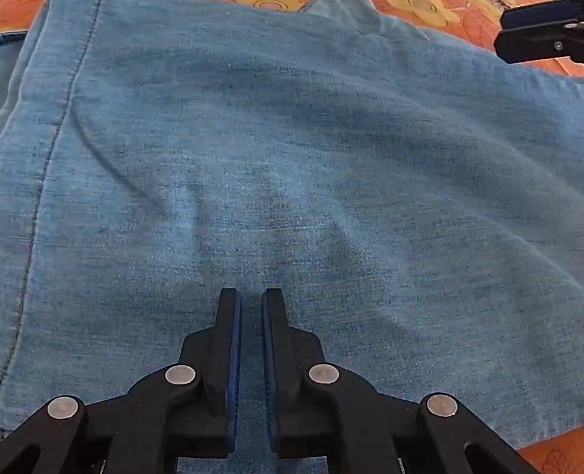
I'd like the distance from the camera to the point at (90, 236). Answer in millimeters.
Looks like 120 millimeters.
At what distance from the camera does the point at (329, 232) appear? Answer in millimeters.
About 136 millimeters from the camera.
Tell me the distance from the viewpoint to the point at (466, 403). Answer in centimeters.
Depth: 10.8 centimeters.
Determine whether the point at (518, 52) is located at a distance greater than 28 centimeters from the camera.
nope
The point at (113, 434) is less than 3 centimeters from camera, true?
nope
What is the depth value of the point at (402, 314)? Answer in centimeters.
Approximately 12.4 centimeters.
